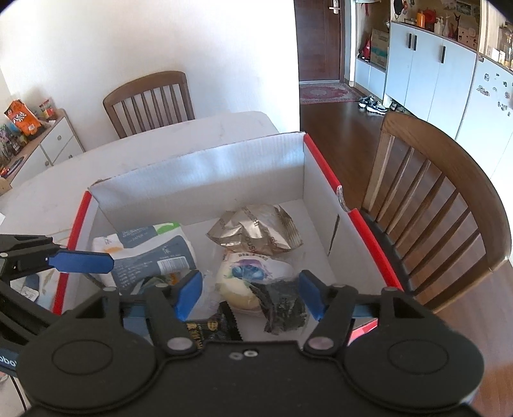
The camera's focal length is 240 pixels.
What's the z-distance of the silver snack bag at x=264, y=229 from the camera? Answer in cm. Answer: about 24.7 cm
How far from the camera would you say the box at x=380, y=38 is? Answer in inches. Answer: about 61.0 in
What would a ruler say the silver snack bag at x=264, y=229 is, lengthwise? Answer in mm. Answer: about 98 mm
